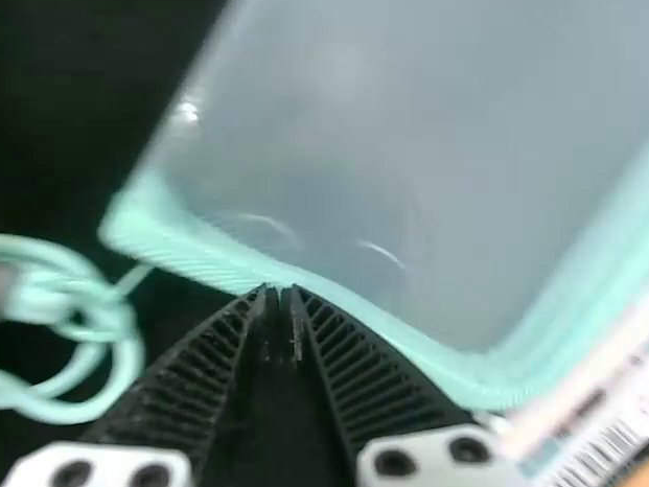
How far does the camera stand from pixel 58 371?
0.456ft

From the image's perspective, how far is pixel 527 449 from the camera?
142 millimetres

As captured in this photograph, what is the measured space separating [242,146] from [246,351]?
0.06m

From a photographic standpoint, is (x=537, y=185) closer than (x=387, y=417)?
No

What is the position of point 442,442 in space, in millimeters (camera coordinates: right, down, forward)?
(19, 33, 79)

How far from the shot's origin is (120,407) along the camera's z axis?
8.9 cm

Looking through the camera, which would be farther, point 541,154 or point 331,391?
point 541,154

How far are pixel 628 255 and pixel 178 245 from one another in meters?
0.13

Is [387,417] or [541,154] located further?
[541,154]

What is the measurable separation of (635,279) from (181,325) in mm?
131

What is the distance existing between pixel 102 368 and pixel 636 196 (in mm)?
162

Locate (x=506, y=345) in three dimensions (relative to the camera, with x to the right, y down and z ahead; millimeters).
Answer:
(54, 30, 143)

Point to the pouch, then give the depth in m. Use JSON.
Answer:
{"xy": [426, 161], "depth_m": 0.135}

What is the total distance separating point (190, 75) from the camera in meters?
0.13

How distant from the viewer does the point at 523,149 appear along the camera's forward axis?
13.5 centimetres

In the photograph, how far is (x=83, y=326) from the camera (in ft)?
0.45

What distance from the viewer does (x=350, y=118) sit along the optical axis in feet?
0.43

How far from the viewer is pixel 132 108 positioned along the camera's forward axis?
129mm
